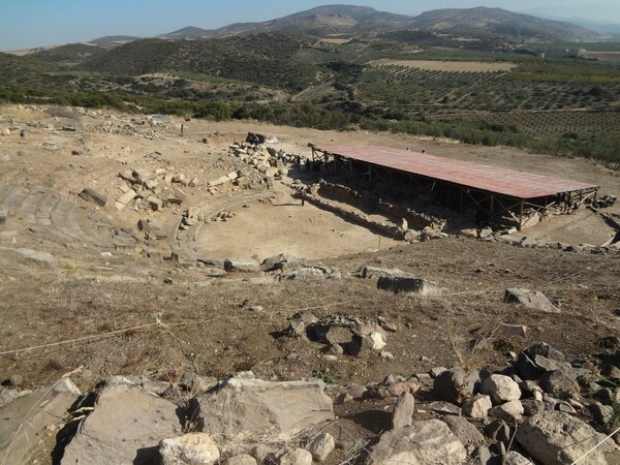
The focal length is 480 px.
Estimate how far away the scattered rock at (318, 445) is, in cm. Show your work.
Edges: (332, 436), (312, 459)
True size: about 24.0 cm
Apparent size = sqrt((332 - 312)^2 + (459 - 436)^2) = 30 px
Depth = focal length * true size / apparent size = 480 * 24.0 / 30 = 384.0 cm
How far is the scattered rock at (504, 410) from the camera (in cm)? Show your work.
Edges: (489, 410), (524, 410)
True size: about 30.8 cm
Apparent size = 524 - 489 = 35 px
Depth = focal length * true size / apparent size = 480 * 30.8 / 35 = 422.4 cm
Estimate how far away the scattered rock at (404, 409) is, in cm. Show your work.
Edges: (406, 390), (401, 428)
True size: about 32.4 cm
Apparent size = sqrt((406 - 401)^2 + (428 - 390)^2) = 38 px
Depth = focal length * true size / apparent size = 480 * 32.4 / 38 = 409.3 cm
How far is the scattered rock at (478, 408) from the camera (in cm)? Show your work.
Edges: (462, 406), (492, 406)
True size: about 27.1 cm
Apparent size = 492 - 462 = 30 px
Depth = focal length * true size / apparent size = 480 * 27.1 / 30 = 433.6 cm
